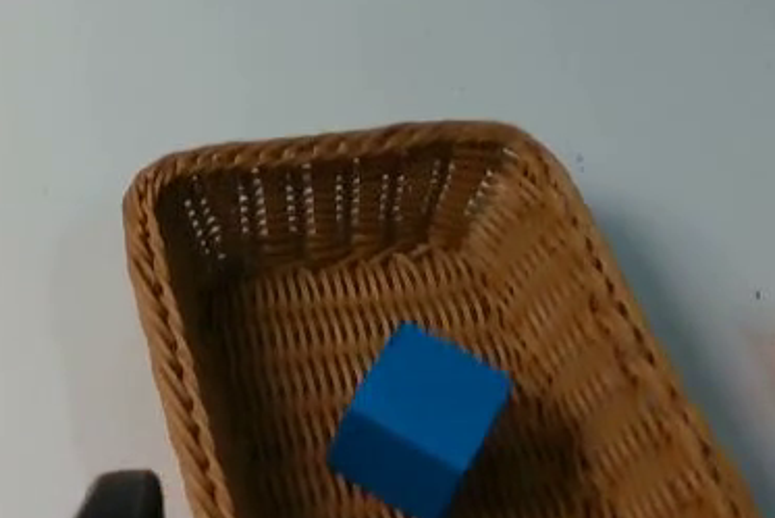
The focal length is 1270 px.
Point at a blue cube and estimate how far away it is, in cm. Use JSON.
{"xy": [429, 400], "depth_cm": 48.9}
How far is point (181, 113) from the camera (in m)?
0.657
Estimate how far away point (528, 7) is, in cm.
73.6
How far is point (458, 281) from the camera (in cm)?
59.5
